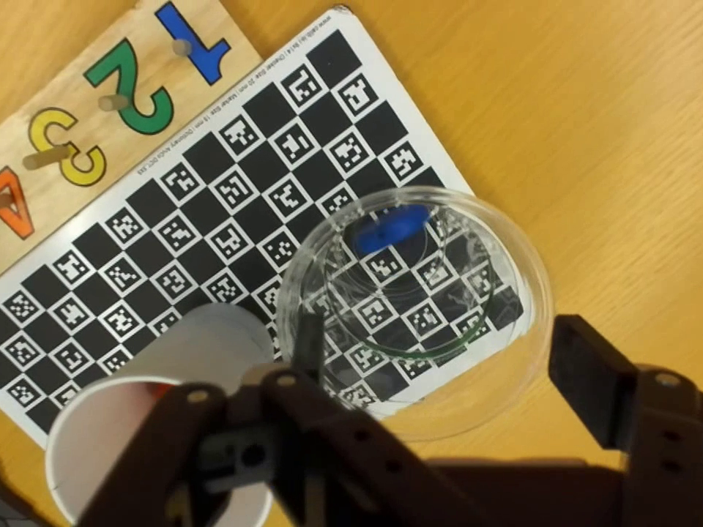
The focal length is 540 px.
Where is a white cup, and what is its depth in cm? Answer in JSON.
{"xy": [213, 345], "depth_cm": 24.3}
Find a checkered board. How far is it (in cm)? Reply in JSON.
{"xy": [314, 137], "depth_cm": 27.2}
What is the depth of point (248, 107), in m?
0.267
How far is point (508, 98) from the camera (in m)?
0.276
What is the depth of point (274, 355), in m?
0.305
